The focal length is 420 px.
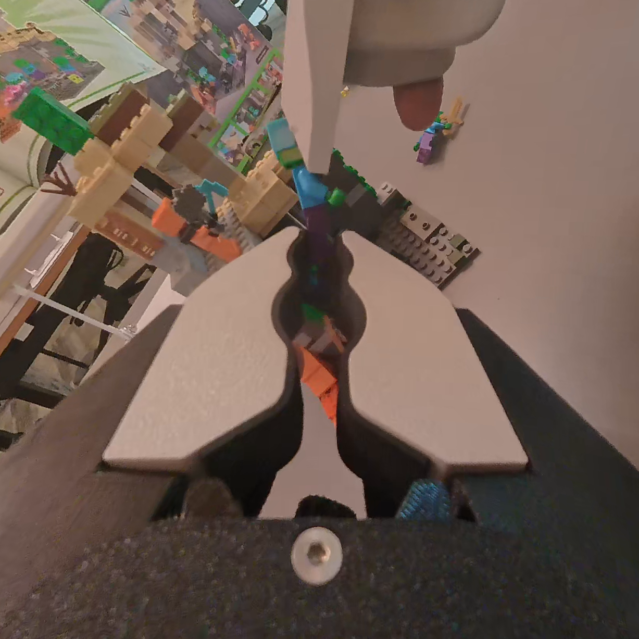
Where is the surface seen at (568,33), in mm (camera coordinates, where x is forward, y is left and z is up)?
(262, -172, 199)

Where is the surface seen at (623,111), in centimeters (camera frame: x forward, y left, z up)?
(21.2, -16.6, 11.5)

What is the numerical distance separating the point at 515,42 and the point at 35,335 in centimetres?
178.1

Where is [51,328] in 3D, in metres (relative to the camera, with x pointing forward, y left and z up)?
(1.636, 1.020, -0.014)

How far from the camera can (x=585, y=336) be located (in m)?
0.182

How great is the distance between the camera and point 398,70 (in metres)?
0.131

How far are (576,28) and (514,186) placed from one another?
0.136 meters

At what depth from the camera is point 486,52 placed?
12.36 inches

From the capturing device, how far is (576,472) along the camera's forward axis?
6.6 cm

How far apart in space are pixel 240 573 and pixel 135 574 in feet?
0.038

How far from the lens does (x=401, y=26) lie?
99 millimetres

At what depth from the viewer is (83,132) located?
0.674 ft

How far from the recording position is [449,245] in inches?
9.89

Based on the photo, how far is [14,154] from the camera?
32.7cm

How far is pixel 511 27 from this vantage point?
306 mm

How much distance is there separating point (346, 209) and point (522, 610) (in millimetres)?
263
